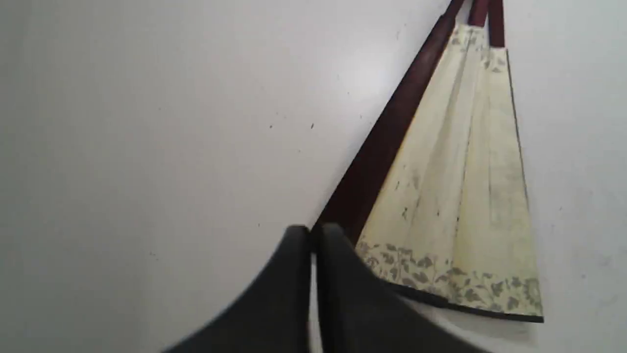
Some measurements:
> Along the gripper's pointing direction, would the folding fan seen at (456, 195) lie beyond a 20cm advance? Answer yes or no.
No.
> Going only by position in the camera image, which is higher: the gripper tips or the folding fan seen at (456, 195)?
The folding fan seen at (456, 195).
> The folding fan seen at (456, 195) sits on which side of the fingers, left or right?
Right.
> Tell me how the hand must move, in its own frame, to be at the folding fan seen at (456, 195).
9.9cm to the right / 6.1cm down / 16.4cm forward.
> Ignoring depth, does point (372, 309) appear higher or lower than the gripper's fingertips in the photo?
Lower.
